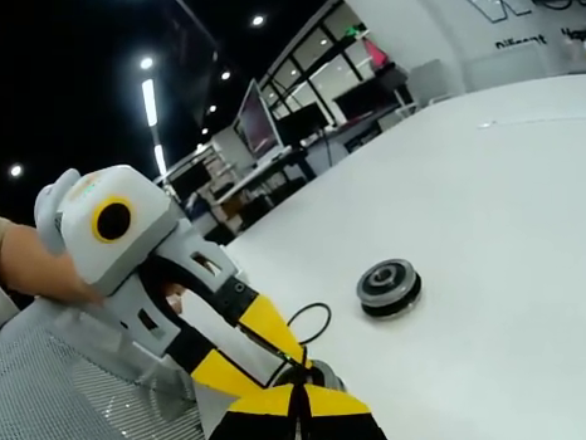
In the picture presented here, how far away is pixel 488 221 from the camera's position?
0.171 metres

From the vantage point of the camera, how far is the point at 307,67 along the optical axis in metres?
3.316

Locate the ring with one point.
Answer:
[317, 313]

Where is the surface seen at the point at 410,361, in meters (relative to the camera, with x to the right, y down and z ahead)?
(0.063, 0.073, 0.116)

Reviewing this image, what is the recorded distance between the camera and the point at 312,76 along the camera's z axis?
3.373 metres

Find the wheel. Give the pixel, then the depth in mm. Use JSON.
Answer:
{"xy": [323, 375], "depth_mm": 119}

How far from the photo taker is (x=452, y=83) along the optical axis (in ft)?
5.417

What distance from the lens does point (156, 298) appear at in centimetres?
14.7

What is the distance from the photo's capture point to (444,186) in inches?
10.42

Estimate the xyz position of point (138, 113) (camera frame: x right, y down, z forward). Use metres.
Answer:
(-1.873, -1.362, 2.688)

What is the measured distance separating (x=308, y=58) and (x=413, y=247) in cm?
376.7

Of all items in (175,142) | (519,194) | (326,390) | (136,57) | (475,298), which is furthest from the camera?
(175,142)

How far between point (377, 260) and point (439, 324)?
98 mm

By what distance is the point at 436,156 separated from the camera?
1.190 feet

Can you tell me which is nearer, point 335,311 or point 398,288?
point 398,288

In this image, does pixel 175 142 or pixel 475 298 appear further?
pixel 175 142

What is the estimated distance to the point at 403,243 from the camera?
8.67 inches

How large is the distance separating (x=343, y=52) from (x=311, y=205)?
3146mm

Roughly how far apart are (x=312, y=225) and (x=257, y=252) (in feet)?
0.355
